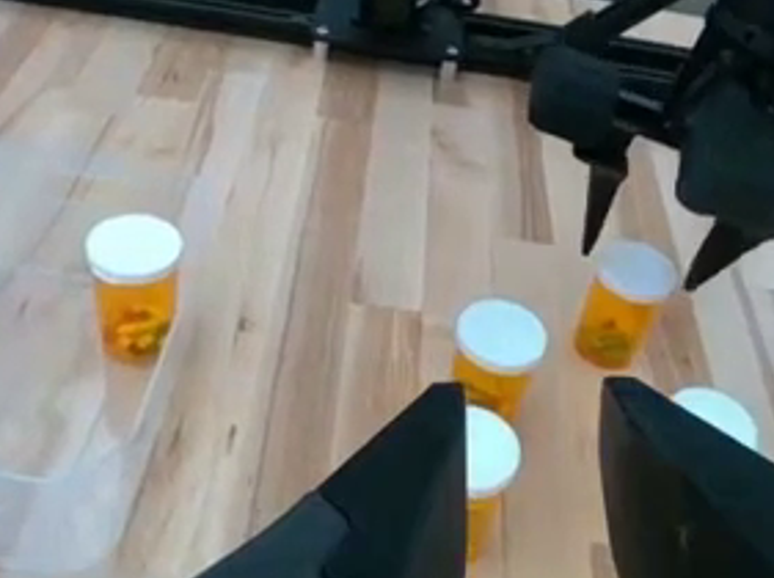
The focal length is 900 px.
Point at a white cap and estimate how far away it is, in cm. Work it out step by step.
Location: (133, 240)
Opposite edges: (86, 250), (180, 250)
Apparent span = 180 - 86 = 94 px
Real span ≈ 4.4 cm
Depth = focal length × real span / apparent span = 900 × 4.4 / 94 = 42.1 cm
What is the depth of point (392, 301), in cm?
54.2
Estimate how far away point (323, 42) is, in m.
0.734
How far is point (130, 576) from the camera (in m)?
0.384
